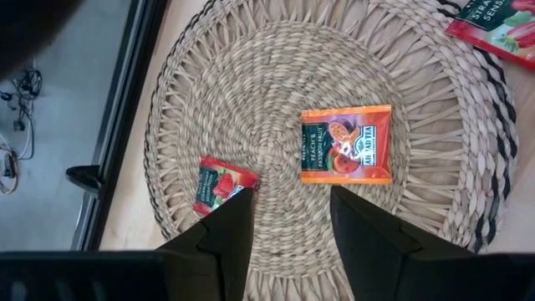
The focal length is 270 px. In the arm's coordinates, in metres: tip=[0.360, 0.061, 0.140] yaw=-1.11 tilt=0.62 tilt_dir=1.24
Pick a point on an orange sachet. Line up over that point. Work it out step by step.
Orange sachet: at (346, 144)
Going straight down, the gripper lands at: (354, 186)
Error right in the image ≈ -0.003 m
Error up in the image ≈ 0.036 m
Image right, in the arm's axes = (cos(yaw), sin(yaw)) = (cos(-1.11), sin(-1.11)) = (0.445, -0.896)
Image up, in the arm's axes = (-sin(yaw), cos(yaw)) = (0.896, 0.445)
Move = error right * image right + error up * image up = -0.003 * (0.445, -0.896) + 0.036 * (0.896, 0.445) = (0.031, 0.019) m
Target = tip + move = (0.360, 0.061) + (0.031, 0.019) = (0.391, 0.080) m
Distance to move = sqrt(0.031^2 + 0.019^2) = 0.036 m
Lined up before moving (within 0.02 m)? 0.036 >= 0.02, so no
